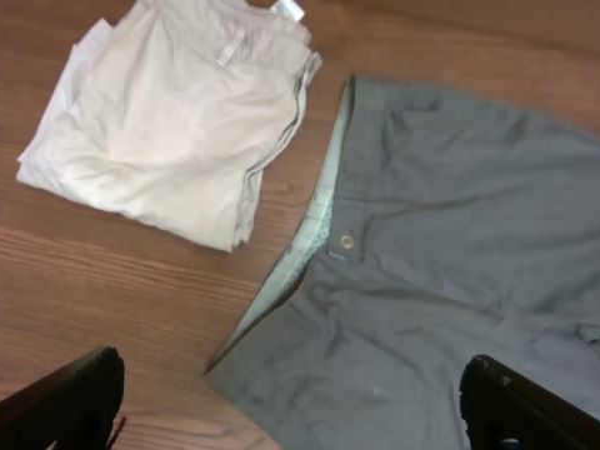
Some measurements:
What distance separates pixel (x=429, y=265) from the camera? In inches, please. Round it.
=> roughly 19 inches
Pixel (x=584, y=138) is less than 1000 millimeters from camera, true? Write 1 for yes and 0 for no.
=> 1
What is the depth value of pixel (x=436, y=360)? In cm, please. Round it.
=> roughly 46 centimeters
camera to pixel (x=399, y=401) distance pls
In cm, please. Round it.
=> roughly 45 centimeters
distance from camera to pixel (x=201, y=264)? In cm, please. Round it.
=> roughly 47 centimeters
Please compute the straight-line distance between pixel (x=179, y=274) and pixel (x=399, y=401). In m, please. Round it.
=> roughly 0.29 meters
